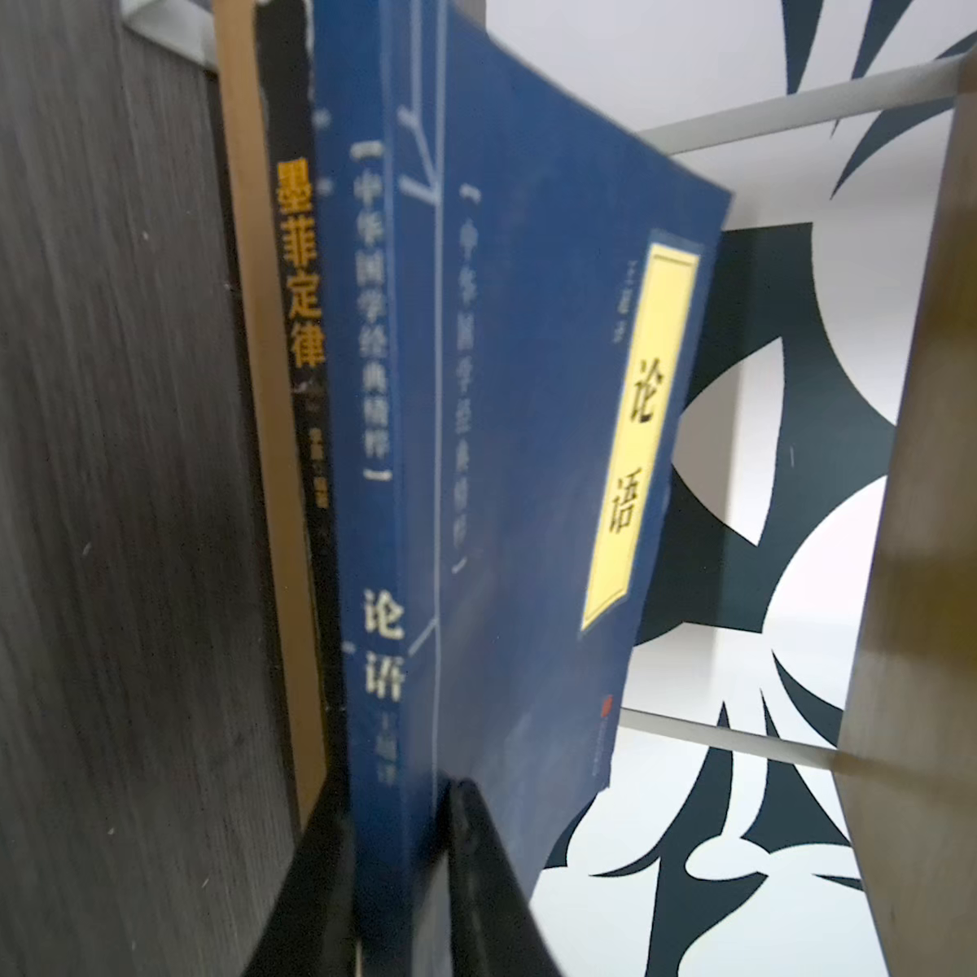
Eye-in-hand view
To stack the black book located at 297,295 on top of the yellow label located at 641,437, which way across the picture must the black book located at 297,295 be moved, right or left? right
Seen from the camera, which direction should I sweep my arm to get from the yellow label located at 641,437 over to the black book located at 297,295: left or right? left
